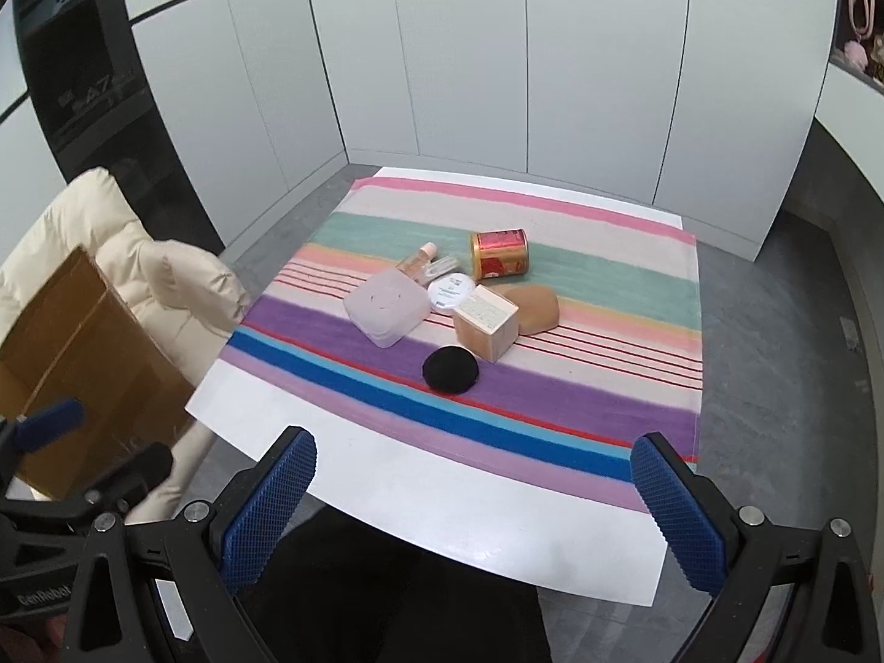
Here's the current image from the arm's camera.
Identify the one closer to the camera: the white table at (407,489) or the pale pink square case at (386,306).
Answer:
the white table
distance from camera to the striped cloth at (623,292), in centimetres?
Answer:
Estimated at 43.5 centimetres.
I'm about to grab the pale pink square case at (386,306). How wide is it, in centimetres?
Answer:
Around 8.3 centimetres across.
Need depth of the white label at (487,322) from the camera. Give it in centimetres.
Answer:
It's roughly 35.6 centimetres from the lens.
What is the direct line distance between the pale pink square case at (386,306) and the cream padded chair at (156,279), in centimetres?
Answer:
They're about 47.3 centimetres apart.
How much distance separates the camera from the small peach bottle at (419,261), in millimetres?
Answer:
Looks like 457 millimetres.
